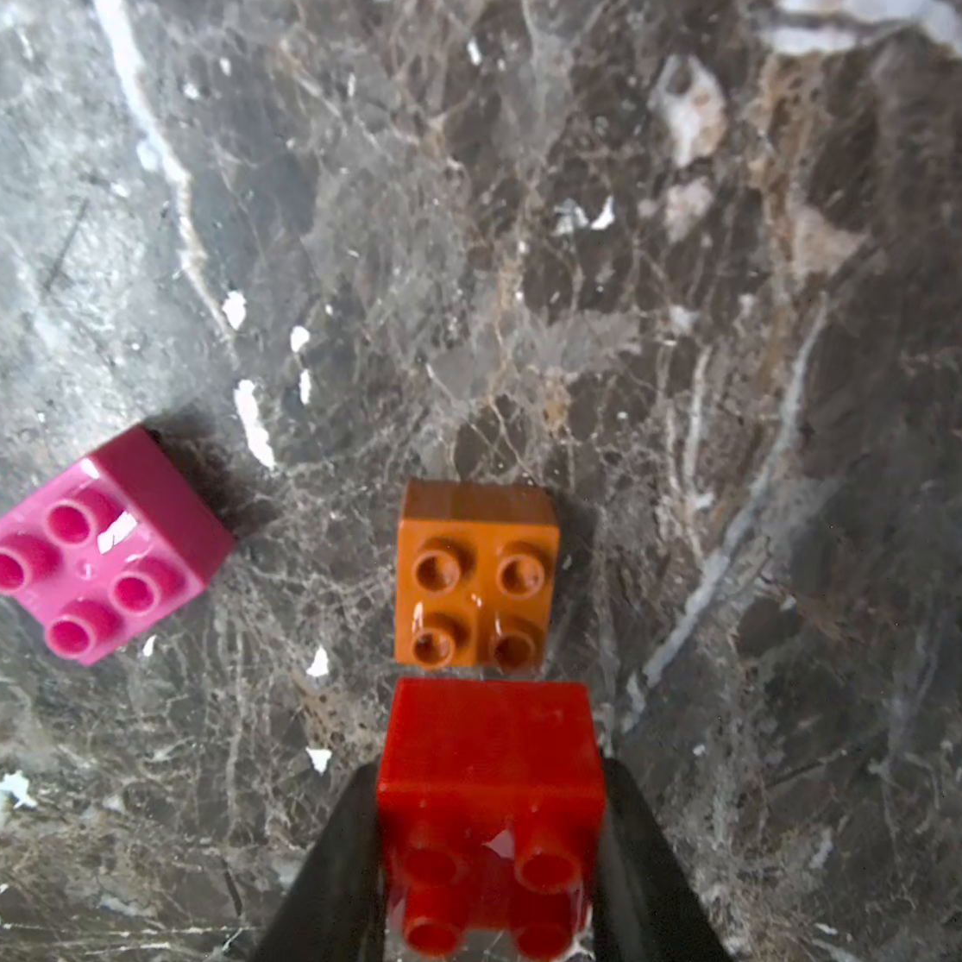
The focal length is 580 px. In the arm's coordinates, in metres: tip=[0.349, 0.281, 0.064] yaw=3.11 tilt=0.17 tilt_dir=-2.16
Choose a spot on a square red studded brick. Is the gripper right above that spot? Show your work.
Square red studded brick: at (487, 734)
Spot straight below the gripper: (481, 791)
Gap right in the picture ≈ 0.001 m
Gap up in the picture ≈ 0.014 m
Picture right, in the arm's axes = (cos(yaw), sin(yaw)) = (cos(3.11), sin(3.11)) = (-1.000, 0.032)
Picture up, in the arm's axes = (-sin(yaw), cos(yaw)) = (-0.032, -1.000)
Move = gap right × picture right + gap up × picture up = 0.001 × (-1.000, 0.032) + 0.014 × (-0.032, -1.000) = (-0.001, -0.014) m
Target = tip + move = (0.349, 0.281) + (-0.001, -0.014) = (0.348, 0.267) m
Length of the move = √((-0.001)² + (-0.014)²) = 0.014 m
Lined up (within 0.02 m)? 0.014 < 0.02, so yes
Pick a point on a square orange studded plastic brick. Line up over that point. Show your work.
Square orange studded plastic brick: at (477, 574)
Spot straight below the gripper: (481, 791)
Gap right in the picture ≈ 0.001 m
Gap up in the picture ≈ 0.022 m
Picture right, in the arm's axes = (cos(yaw), sin(yaw)) = (cos(3.11), sin(3.11)) = (-1.000, 0.032)
Picture up, in the arm's axes = (-sin(yaw), cos(yaw)) = (-0.032, -1.000)
Move = gap right × picture right + gap up × picture up = 0.001 × (-1.000, 0.032) + 0.022 × (-0.032, -1.000) = (-0.002, -0.022) m
Target = tip + move = (0.349, 0.281) + (-0.002, -0.022) = (0.347, 0.259) m
Length of the move = √((-0.002)² + (-0.022)²) = 0.022 m
Lined up already (within 0.02 m)? 0.022 ≥ 0.02, so no
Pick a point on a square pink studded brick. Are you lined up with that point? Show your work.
Square pink studded brick: at (97, 548)
Spot straight below the gripper: (481, 791)
Gap right in the picture ≈ -0.071 m
Gap up in the picture ≈ 0.028 m
Picture right, in the arm's axes = (cos(yaw), sin(yaw)) = (cos(3.11), sin(3.11)) = (-1.000, 0.032)
Picture up, in the arm's axes = (-sin(yaw), cos(yaw)) = (-0.032, -1.000)
Move = gap right × picture right + gap up × picture up = -0.071 × (-1.000, 0.032) + 0.028 × (-0.032, -1.000) = (0.070, -0.030) m
Target = tip + move = (0.349, 0.281) + (0.070, -0.030) = (0.419, 0.251) m
Length of the move = √(0.070² + (-0.030)²) = 0.076 m
Lined up (within 0.02 m)? 0.076 ≥ 0.02, so no
